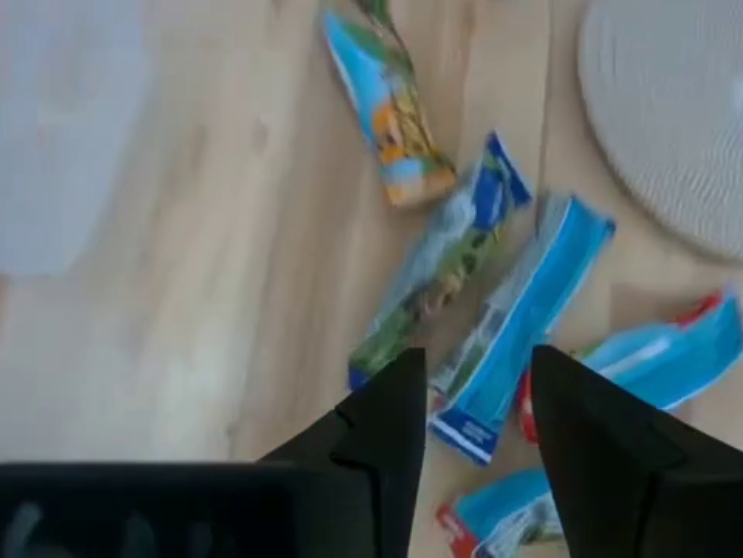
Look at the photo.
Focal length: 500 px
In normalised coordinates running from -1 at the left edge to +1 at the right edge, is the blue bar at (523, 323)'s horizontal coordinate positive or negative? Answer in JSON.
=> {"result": "positive"}
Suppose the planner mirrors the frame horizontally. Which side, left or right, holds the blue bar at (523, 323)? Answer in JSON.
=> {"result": "left"}
